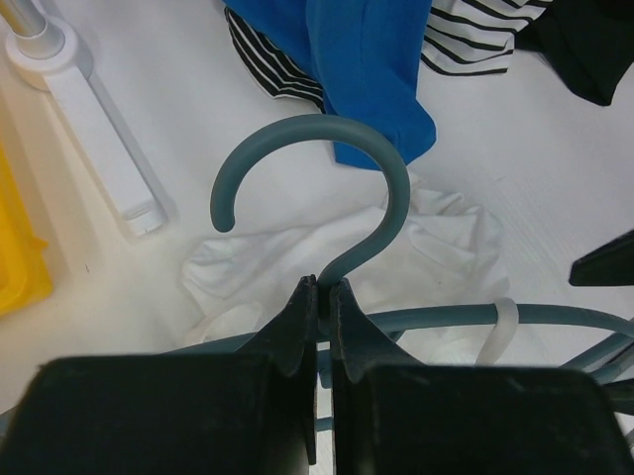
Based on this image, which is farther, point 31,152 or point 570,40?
point 570,40

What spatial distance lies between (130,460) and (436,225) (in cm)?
30.1

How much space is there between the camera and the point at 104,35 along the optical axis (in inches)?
14.08

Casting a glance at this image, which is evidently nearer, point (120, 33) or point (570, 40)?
point (120, 33)

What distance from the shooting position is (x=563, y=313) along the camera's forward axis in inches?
6.56

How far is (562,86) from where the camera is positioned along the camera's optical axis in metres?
0.410

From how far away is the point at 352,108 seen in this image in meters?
0.318

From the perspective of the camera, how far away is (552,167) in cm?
38.2

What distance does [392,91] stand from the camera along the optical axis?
340mm

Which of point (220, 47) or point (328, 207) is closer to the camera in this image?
point (328, 207)

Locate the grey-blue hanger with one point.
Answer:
(396, 213)

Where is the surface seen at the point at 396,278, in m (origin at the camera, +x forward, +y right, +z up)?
(0.302, 0.058, -0.032)

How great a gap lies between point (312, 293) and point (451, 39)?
1.145 ft

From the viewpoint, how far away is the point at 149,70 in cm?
35.5

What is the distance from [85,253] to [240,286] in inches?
5.07

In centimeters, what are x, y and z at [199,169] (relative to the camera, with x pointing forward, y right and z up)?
(33.7, -10.7, 6.0)

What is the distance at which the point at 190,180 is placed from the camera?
1.095ft

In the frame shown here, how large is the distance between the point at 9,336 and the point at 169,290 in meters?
0.119
